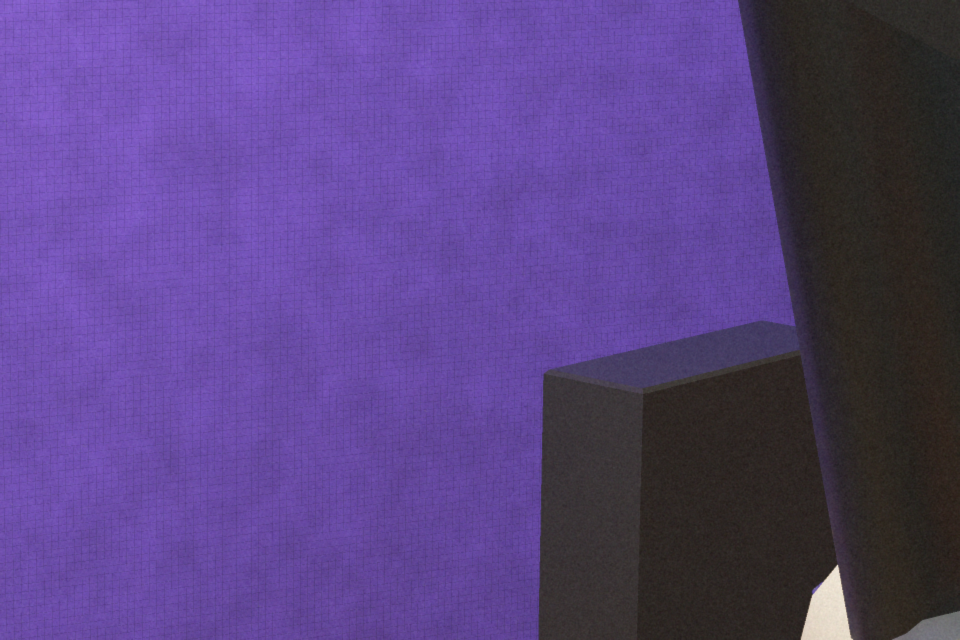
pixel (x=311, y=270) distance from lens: 349 cm.
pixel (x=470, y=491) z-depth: 363 cm.
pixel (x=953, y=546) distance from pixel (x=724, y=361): 198 cm.
